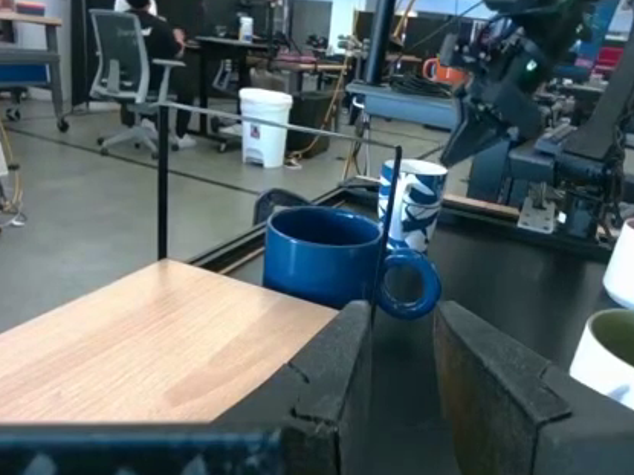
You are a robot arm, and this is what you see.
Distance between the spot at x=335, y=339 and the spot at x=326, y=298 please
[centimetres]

Approximately 33.3 cm

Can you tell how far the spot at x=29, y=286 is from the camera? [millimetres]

Approximately 2306 mm

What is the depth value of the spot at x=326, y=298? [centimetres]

Approximately 41.5 cm

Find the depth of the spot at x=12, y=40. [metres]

Approximately 4.578 m

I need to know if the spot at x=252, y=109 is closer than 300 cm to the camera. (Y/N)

N

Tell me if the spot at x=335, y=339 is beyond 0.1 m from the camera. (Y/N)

N

